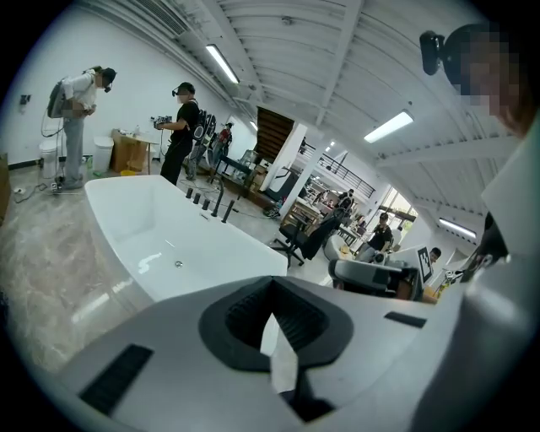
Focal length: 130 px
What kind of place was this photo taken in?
It looks like a large indoor workshop or lab with white walls and a white ceiling.
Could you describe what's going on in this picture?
A wide-angle view shows a white bathtub with dark fittings on its rim in a busy workshop, where several people, some wearing headgear, stand near desks and equipment.
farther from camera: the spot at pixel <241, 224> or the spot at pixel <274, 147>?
spot at pixel <274, 147>
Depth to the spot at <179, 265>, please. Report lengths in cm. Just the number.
84
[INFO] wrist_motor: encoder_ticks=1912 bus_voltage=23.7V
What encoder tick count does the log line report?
The log line reports 1912 encoder ticks.
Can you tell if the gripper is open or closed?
I can't tell for certain, because only a pale pointed piece in a dark opening shows at the bottom of the view.
